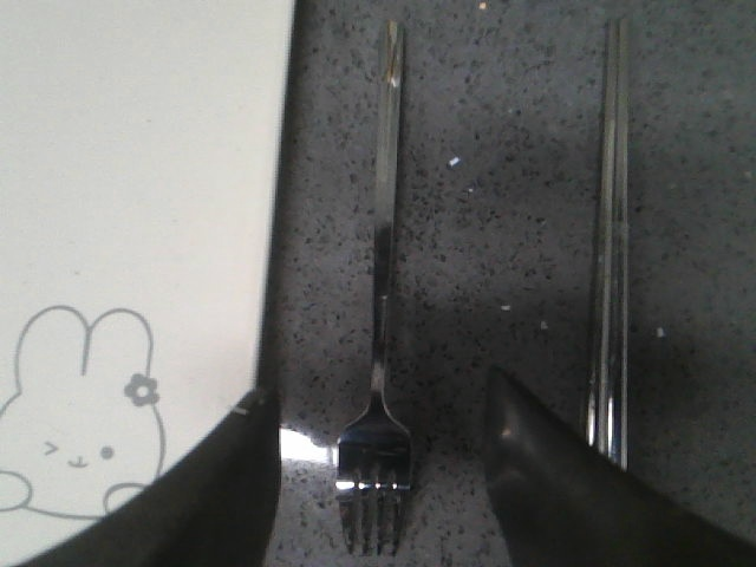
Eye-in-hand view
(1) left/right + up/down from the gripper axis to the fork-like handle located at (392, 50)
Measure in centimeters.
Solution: Right: 0.3 cm, then up: 7.1 cm.
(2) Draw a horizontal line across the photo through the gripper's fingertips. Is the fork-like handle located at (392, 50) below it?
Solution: No.
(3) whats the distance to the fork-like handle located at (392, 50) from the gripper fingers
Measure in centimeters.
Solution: 14.8 cm.
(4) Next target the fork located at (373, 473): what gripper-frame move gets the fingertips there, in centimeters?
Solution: Left: 0.4 cm, then down: 6.0 cm, then forward: 6.0 cm.
